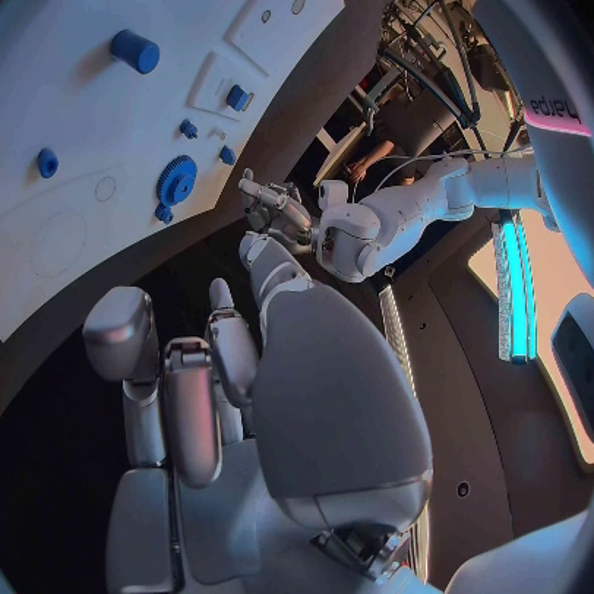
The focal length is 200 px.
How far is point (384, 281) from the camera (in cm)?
286.5
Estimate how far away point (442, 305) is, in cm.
170.8
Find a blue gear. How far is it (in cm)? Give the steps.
Pixel: (176, 183)
Endpoints: (162, 205), (191, 158)
Size in the image = sqrt((191 - 162)^2 + (205 - 158)^2) = 55 px
Real size ≈ 6.3 cm
Depth = focal length * real size / size in the image = 200 * 6.3 / 55 = 22.9 cm
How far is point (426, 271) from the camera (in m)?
2.231
